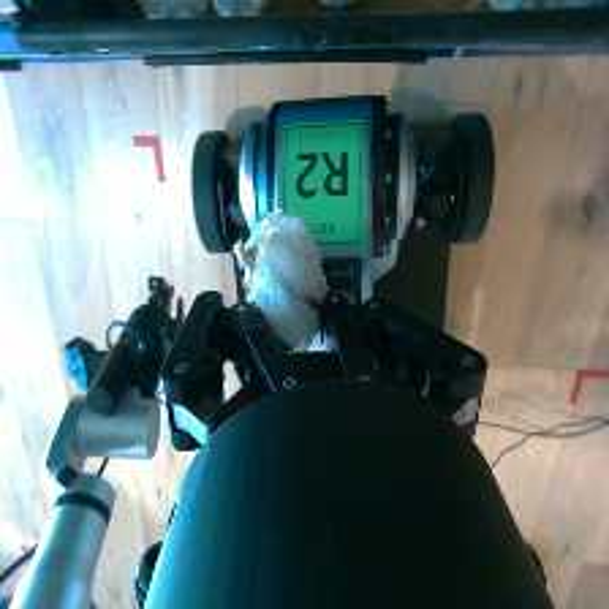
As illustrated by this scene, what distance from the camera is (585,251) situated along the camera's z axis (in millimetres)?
786

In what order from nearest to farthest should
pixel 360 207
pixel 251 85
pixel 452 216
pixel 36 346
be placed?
pixel 360 207 → pixel 452 216 → pixel 251 85 → pixel 36 346

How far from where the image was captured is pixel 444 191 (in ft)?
1.932

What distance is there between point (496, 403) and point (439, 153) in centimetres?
55.9

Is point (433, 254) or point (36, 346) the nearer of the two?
point (433, 254)

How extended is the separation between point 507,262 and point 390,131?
0.599 metres

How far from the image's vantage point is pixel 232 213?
635 mm

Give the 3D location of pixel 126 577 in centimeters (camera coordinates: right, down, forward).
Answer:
(-60.4, 71.7, 127.2)

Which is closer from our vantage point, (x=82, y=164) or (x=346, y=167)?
(x=346, y=167)

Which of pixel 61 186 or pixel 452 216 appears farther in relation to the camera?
pixel 61 186

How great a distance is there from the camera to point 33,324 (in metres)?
0.984

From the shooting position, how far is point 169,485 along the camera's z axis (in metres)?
1.110

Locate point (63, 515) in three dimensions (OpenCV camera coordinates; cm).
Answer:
(-24.0, 16.2, 37.2)

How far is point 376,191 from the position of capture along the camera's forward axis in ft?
1.094

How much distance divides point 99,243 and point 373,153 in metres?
0.779

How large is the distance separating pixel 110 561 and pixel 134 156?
104.9 cm

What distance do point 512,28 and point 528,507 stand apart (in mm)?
1125

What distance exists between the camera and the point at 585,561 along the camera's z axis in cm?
105.7

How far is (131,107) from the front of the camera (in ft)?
2.542

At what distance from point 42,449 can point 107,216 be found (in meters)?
0.665

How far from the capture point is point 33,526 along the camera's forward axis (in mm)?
1261

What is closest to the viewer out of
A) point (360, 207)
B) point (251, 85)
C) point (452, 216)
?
point (360, 207)

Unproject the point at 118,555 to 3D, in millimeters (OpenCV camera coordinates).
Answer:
(-616, 644, 1240)
